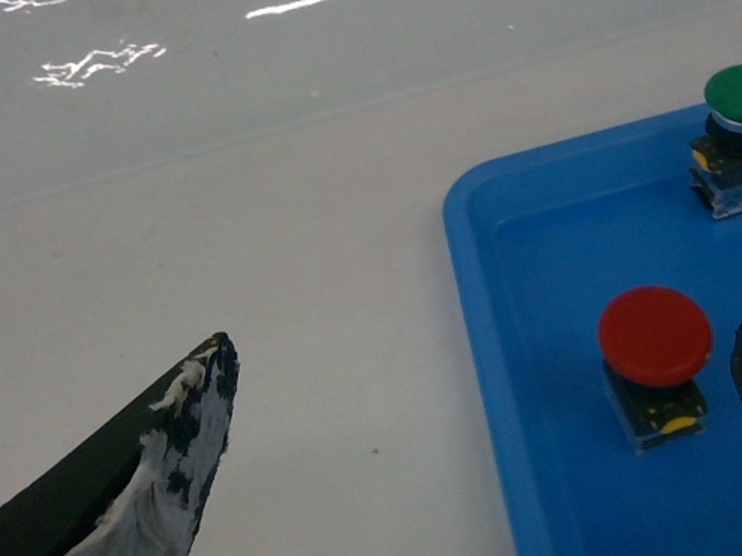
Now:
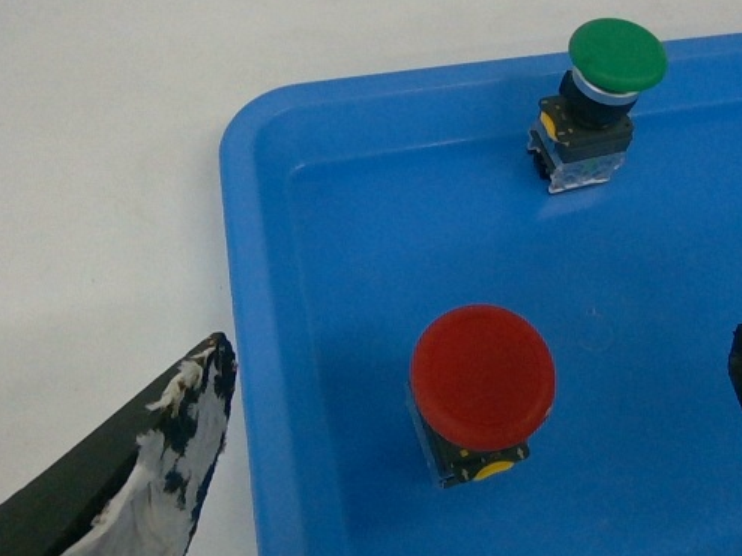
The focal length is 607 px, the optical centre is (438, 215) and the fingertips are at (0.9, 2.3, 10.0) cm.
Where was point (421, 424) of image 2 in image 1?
[610, 380]
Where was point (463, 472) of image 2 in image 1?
[653, 424]
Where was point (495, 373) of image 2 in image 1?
[661, 330]
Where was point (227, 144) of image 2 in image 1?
[447, 208]
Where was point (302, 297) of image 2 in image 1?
[516, 319]
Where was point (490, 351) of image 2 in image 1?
[656, 316]
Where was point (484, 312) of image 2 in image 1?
[649, 290]
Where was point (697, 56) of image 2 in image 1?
out of view
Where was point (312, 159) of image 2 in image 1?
[511, 215]
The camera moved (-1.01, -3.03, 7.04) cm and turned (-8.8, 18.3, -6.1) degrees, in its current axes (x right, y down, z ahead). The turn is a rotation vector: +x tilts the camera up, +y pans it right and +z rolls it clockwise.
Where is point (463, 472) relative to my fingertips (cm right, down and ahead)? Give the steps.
Match in image 1: (653, 424)
Lens distortion: small
Without the rotation = (653, 424) rotated by (8.8, -18.3, 6.1) degrees = (430, 325)
Parallax in y = 325 − 472 = -147 px
Pixels from centre = 325 − 215 = 110 px
Depth = (focal length × move down − pixels from centre × move ahead) ÷ parallax = (607 × (-3.03) − 110 × 7.04) ÷ (-147) = (-1839.21 − 774.4) ÷ (-147) = -2613.61 ÷ (-147) = 17.8 cm
Right of the camera = (x − centre x) × depth ÷ focal length = (463 − 438) × 17.8 ÷ 607 = 0.7 cm
Down from the camera = (y − centre y) × depth ÷ focal length = (472 − 215) × 17.8 ÷ 607 = 7.5 cm
From the fingertips = (right, down, depth) − fingertips = (0.7, 7.5, 17.8) − (0.9, 2.3, 10.0) = (-0.2, 5.2, 7.8) cm
Between the fingers? no
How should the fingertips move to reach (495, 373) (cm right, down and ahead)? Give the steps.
Match in image 1: (661, 330)
Lens distortion: small
Without the rotation = (661, 330) rotated by (8.8, -18.3, 6.1) degrees = (448, 242)
Parallax in y = 242 − 373 = -131 px
Pixels from centre = 242 − 215 = 27 px
Depth = (focal length × move down − pixels from centre × move ahead) ÷ parallax = (607 × (-3.03) − 27 × 7.04) ÷ (-131) = (-1839.21 − 190.08) ÷ (-131) = -2029.29 ÷ (-131) = 15.5 cm
Right of the camera = (x − centre x) × depth ÷ focal length = (495 − 438) × 15.5 ÷ 607 = 1.5 cm
Down from the camera = (y − centre y) × depth ÷ focal length = (373 − 215) × 15.5 ÷ 607 = 4.0 cm
From the fingertips = (right, down, depth) − fingertips = (1.5, 4.0, 15.5) − (0.9, 2.3, 10.0) = (0.6, 1.7, 5.5) cm
Between the fingers? no
